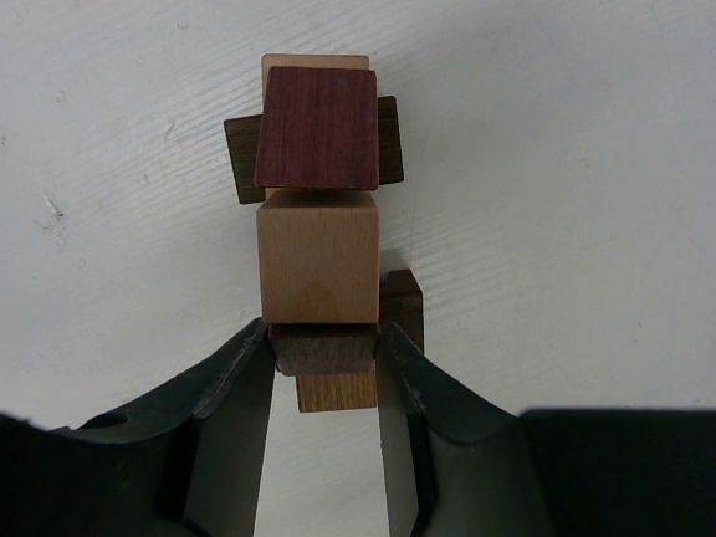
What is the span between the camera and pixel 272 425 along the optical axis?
234mm

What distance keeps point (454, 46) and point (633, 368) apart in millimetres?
170

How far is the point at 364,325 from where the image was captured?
13.2 cm

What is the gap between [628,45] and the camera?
0.193 metres

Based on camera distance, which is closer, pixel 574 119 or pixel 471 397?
pixel 471 397

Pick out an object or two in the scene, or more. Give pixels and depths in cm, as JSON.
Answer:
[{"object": "tower", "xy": [320, 254], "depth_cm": 11.8}]

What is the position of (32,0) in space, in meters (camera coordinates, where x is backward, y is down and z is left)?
(-0.177, -0.100, 0.121)

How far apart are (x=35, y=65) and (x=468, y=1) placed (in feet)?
0.550

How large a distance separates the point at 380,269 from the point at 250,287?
0.190 feet

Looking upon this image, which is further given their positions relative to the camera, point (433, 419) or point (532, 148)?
point (532, 148)

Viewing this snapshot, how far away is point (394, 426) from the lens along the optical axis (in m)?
0.095

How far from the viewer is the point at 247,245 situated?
20.8 cm

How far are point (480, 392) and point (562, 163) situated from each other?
0.363 ft

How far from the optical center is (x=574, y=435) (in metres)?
0.033

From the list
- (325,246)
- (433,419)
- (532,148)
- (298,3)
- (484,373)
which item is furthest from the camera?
(484,373)

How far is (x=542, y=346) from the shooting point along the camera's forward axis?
229 mm

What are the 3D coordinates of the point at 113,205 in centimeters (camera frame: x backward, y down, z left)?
(-20.0, -2.6, 10.2)

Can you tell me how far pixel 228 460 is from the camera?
3.50 inches
